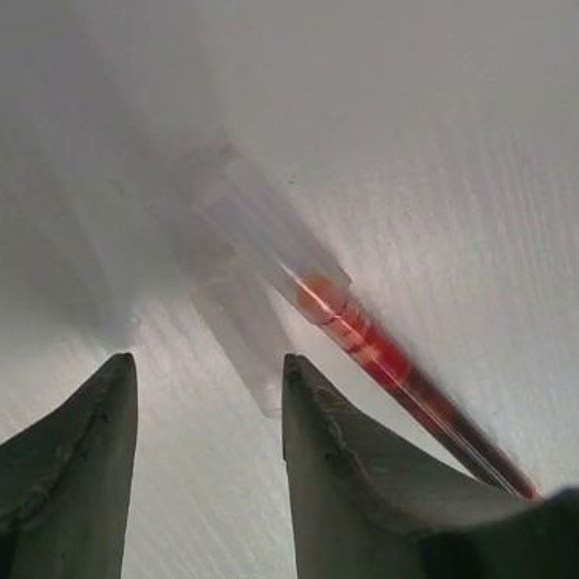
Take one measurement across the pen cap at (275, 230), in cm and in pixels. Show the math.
Actual size ≈ 1.5 cm
Edges: (246, 260), (294, 212)
Size in the image = √((294 − 246)² + (260 − 212)²) = 68 px
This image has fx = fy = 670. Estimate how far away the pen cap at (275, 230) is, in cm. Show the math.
Distance = focal length × actual size ÷ size in the image = 670 × 1.5 ÷ 68 = 14.8 cm
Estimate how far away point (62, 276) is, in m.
0.15
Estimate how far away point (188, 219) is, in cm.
14.4
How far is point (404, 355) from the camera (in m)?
0.16
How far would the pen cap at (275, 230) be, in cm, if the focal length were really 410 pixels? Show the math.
Distance = focal length × actual size ÷ size in the image = 410 × 1.5 ÷ 68 = 9.0 cm
